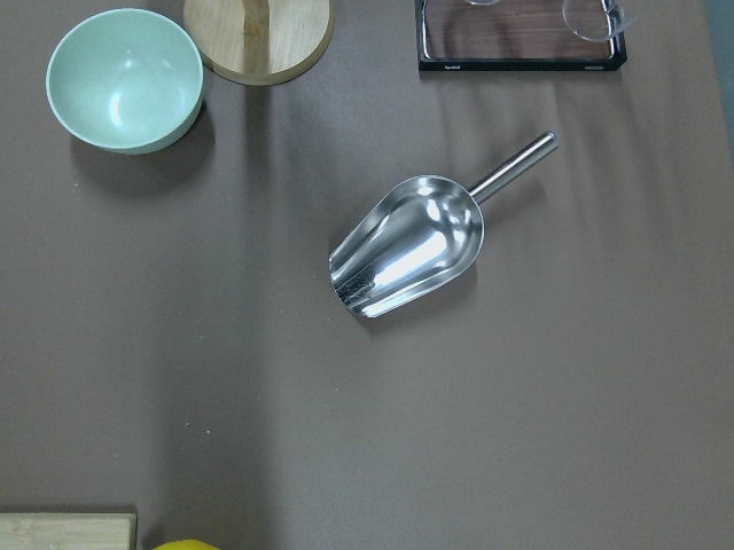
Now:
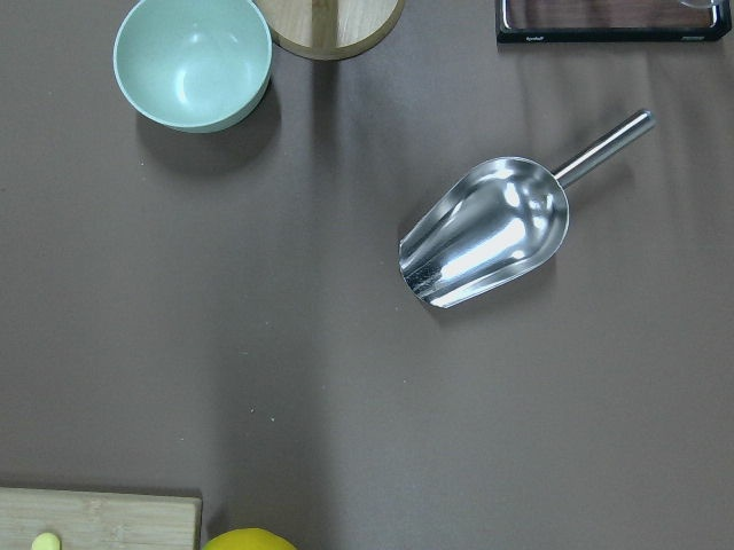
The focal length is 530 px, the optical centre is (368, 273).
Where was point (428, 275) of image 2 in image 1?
[358, 287]
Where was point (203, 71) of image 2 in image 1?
[138, 95]
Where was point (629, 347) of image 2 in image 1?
[545, 350]
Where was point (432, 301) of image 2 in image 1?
[362, 312]
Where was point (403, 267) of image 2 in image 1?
[334, 279]
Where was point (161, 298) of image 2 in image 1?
[95, 316]
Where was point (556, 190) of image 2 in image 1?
[473, 206]
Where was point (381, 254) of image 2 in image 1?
[313, 268]
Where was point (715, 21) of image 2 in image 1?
[612, 52]
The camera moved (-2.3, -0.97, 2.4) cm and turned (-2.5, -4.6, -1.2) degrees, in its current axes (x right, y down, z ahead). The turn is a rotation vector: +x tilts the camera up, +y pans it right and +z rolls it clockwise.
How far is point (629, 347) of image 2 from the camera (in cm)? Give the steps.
Same point in image 1: (545, 350)
Lens distortion: small
With the camera's turn undone = (545, 350) rotated by (2.5, 4.6, 1.2) degrees = (591, 333)
Parallax in x = 591 − 629 = -38 px
Pixels from centre = 591 − 368 = 223 px
Depth = (focal length × move right − pixels from centre × move ahead) ÷ parallax = (530 × (-2.3) − 223 × 2.4) ÷ (-38) = (-1219 − 535.2) ÷ (-38) = -1754.2 ÷ (-38) = 46.2 cm
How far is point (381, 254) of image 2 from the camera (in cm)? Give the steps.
Same point in image 1: (313, 268)
Lens distortion: small
With the camera's turn undone = (313, 268) rotated by (2.5, 4.6, 1.2) degrees = (356, 244)
Parallax in x = 356 − 381 = -25 px
Pixels from centre = 356 − 368 = -12 px
Depth = (focal length × move right − pixels from centre × move ahead) ÷ parallax = (530 × (-2.3) − (-12) × 2.4) ÷ (-25) = (-1219 − (-28.8)) ÷ (-25) = -1190.2 ÷ (-25) = 47.6 cm
